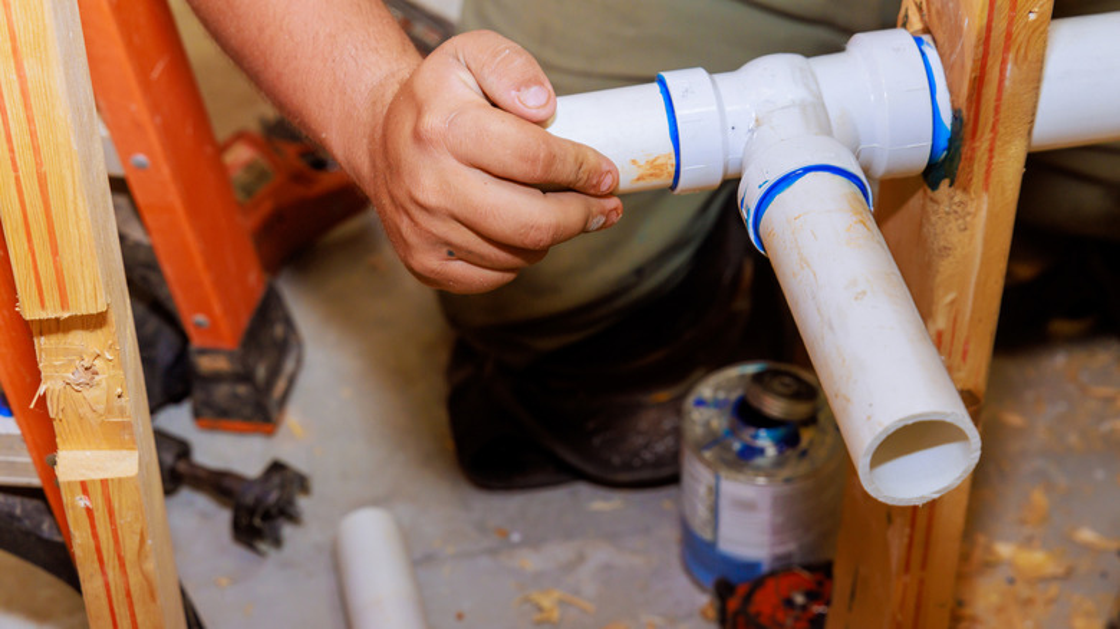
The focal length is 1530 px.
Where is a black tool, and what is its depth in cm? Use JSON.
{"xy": [237, 491], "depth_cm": 113.1}
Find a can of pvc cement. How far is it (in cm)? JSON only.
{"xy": [758, 474], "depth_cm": 99.5}
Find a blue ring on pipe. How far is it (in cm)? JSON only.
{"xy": [786, 185], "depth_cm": 69.1}
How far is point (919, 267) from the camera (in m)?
0.759
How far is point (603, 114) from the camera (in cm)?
72.0
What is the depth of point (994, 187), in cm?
72.5
